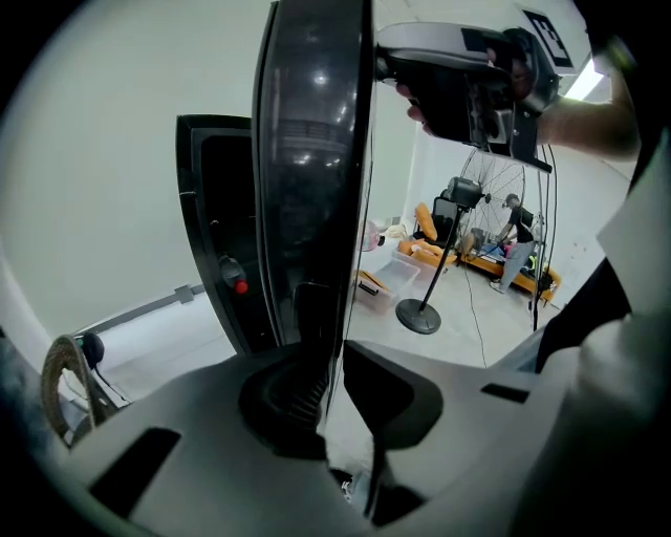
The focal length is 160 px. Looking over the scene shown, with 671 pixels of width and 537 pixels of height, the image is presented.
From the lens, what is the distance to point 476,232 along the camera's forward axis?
2.00 meters

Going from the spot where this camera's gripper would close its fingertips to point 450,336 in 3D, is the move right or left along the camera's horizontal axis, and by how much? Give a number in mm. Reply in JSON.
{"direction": "right", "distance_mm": 927}

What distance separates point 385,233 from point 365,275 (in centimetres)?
90.3

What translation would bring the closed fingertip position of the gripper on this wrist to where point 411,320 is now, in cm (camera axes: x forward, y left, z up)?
(104.0, -59.4, -37.9)

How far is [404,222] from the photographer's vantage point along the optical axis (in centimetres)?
227.2

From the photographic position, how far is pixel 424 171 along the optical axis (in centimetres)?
184.8

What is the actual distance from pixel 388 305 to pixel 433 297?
2.279 ft

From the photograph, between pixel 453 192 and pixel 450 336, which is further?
pixel 450 336

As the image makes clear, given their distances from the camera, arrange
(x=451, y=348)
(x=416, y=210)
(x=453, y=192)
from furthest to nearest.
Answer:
(x=416, y=210)
(x=451, y=348)
(x=453, y=192)

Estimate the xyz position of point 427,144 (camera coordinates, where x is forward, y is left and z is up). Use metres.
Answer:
(1.638, -1.230, 1.643)

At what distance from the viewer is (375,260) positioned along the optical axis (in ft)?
5.00

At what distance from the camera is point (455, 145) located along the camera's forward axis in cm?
165.7

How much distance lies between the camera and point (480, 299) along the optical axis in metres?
1.48

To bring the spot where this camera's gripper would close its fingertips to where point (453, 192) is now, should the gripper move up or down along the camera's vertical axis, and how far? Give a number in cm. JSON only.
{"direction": "up", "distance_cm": 51.1}

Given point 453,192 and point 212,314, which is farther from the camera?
point 453,192

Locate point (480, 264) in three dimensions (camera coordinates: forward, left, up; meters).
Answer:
(1.927, -2.223, 0.020)

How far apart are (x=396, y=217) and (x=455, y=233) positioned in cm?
130.0

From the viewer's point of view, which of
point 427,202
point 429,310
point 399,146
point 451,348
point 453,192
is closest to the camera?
point 453,192

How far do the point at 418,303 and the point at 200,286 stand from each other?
162.5 centimetres

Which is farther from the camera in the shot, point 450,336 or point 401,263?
point 401,263

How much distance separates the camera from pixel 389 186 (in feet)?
5.38

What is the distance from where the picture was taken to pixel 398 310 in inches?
49.35

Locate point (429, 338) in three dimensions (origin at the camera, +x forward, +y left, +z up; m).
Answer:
(1.051, -0.719, -0.555)

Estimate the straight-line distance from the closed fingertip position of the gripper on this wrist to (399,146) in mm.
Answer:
2126

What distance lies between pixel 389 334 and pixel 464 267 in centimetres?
204.3

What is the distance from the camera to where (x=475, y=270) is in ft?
6.80

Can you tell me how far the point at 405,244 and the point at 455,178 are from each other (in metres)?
1.09
